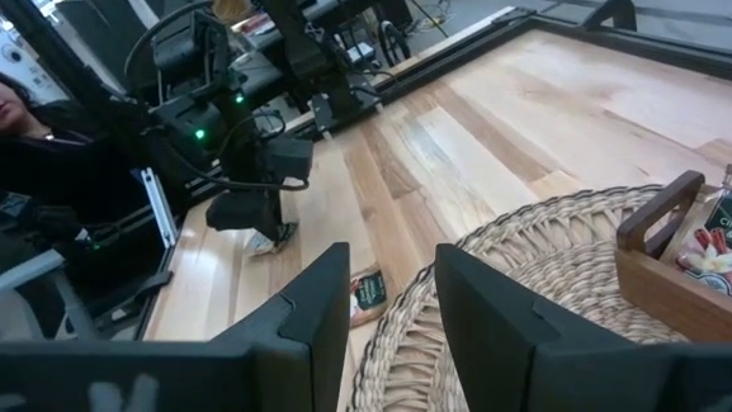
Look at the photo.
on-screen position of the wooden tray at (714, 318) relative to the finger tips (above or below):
below
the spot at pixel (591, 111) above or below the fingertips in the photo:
above
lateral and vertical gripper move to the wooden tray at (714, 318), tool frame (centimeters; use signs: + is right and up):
[18.4, -8.8]
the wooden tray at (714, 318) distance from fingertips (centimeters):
22.1
